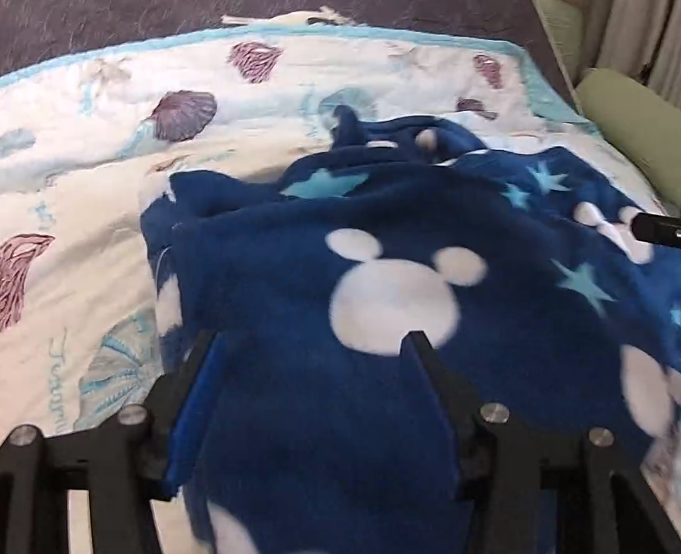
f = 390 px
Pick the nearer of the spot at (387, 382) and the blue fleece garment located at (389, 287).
The spot at (387, 382).
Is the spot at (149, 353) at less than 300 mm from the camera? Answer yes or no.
Yes.
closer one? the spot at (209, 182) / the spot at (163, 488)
The spot at (163, 488).
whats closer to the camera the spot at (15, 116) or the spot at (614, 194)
The spot at (614, 194).
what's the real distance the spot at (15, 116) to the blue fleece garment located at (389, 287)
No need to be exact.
Approximately 639 mm.
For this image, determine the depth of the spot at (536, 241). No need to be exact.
Approximately 220 mm.
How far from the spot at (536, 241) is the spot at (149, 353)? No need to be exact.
Approximately 244 mm.
